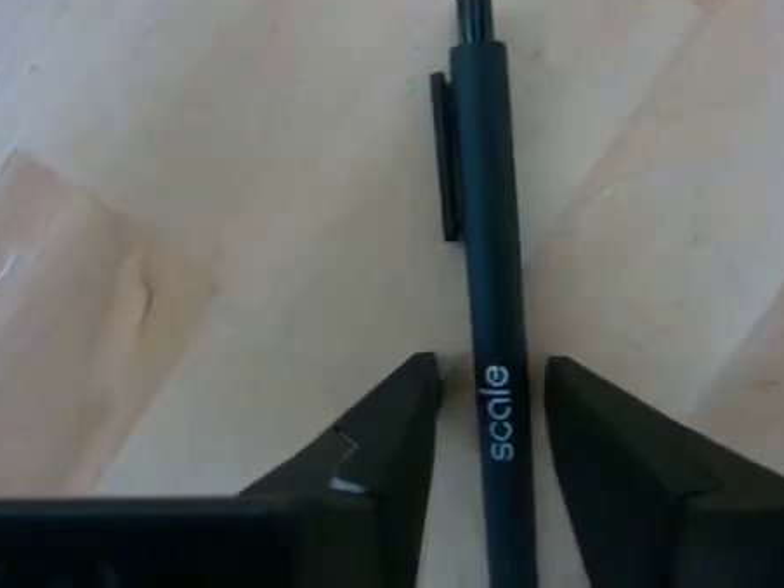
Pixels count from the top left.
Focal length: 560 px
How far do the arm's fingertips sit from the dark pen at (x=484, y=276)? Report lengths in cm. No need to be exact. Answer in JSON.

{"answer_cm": 3}

